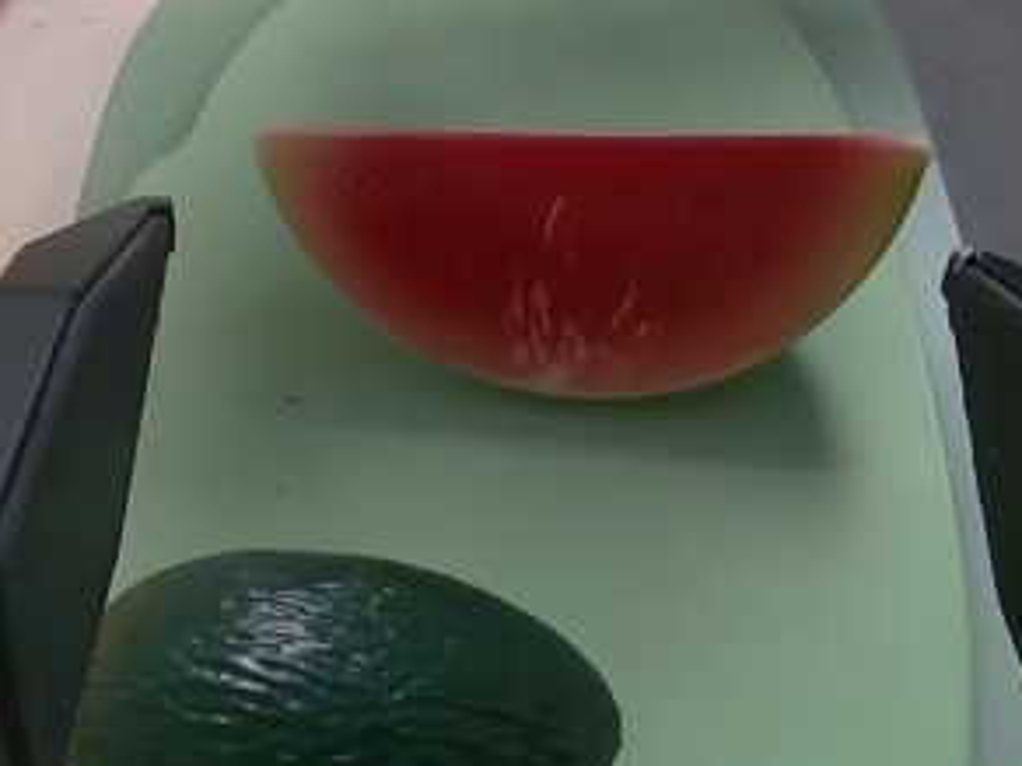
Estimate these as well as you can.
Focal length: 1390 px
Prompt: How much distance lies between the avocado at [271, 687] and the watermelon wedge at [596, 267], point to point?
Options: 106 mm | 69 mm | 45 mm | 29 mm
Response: 106 mm

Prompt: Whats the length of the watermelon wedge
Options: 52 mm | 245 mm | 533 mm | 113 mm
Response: 113 mm

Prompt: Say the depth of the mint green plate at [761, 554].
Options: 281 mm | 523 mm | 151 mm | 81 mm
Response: 281 mm

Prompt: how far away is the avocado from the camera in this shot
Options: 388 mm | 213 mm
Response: 213 mm

